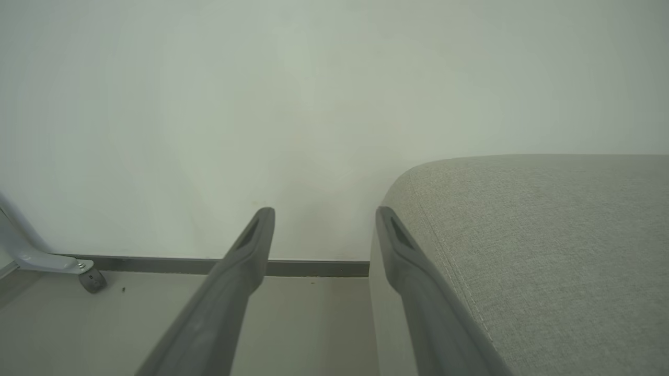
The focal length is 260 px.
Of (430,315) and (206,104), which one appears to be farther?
(206,104)

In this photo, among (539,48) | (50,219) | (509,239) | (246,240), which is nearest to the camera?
(246,240)

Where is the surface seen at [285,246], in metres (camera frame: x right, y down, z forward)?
(-0.113, 0.089, 0.584)

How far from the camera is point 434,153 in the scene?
0.441 m

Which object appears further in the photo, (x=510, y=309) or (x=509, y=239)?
(x=509, y=239)

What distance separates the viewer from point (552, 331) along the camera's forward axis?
0.142 meters

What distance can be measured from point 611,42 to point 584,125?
0.120 m

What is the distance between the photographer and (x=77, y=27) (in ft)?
1.217

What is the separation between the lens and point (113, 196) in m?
0.539

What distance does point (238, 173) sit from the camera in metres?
0.490

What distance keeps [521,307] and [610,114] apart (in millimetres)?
440

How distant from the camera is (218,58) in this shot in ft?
1.266

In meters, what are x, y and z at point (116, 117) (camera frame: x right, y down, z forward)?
(-0.395, -0.163, 0.446)

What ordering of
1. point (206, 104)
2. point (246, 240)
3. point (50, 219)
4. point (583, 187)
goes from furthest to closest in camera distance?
point (50, 219) > point (206, 104) > point (583, 187) > point (246, 240)

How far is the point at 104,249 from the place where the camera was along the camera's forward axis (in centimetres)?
62.9

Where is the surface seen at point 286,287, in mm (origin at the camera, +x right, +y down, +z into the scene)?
(-116, 191, 608)

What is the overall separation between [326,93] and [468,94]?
21.9cm

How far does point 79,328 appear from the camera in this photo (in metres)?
0.518

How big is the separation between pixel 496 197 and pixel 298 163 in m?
0.324

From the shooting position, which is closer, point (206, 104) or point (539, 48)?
point (539, 48)

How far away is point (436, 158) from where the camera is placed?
44.5 centimetres

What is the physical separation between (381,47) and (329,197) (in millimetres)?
266

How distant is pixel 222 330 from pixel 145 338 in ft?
2.017
